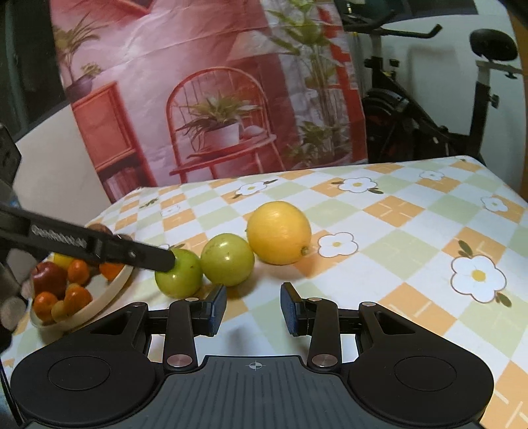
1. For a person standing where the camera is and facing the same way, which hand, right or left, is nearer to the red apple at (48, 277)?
left
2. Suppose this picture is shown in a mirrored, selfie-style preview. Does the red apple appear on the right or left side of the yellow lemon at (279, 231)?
right
